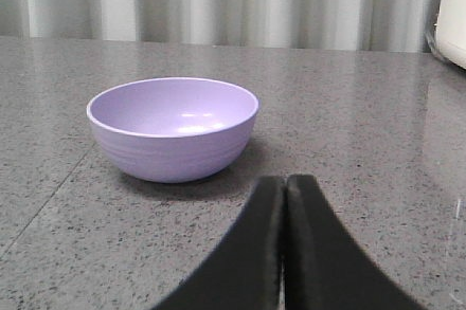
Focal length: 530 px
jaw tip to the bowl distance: 0.372 m.
